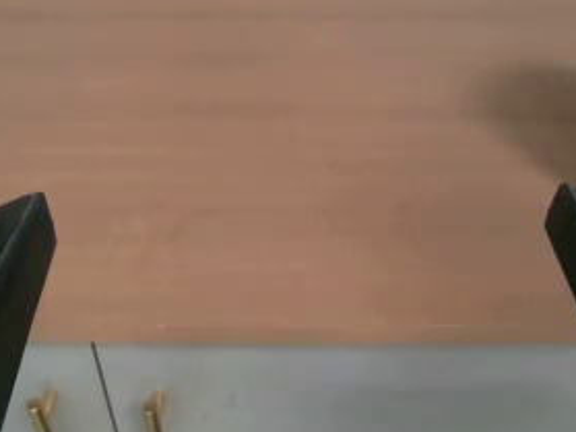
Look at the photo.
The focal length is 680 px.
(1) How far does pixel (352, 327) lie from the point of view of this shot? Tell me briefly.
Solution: Its depth is about 412 mm.
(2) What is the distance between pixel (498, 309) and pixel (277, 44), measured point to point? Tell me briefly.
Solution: 397 mm
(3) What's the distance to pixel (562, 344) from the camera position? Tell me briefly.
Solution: Somewhere near 421 mm.
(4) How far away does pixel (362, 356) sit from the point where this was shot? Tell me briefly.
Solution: It's 419 mm away.
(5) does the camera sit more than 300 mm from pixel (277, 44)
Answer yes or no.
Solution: Yes
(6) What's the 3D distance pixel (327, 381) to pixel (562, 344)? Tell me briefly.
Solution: That's roughly 150 mm.
